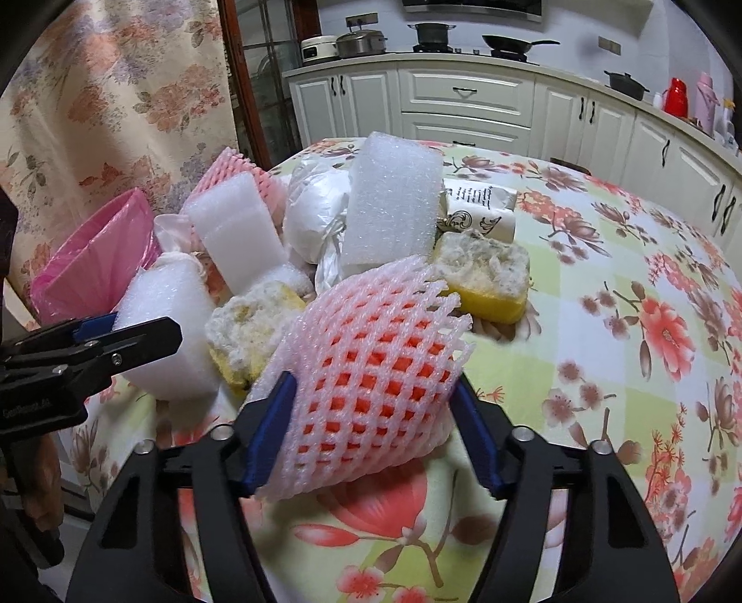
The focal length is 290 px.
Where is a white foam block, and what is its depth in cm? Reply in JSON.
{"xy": [395, 174], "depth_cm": 16.2}
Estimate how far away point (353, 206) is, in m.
0.172
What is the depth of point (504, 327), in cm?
16.6
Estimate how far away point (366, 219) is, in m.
0.165
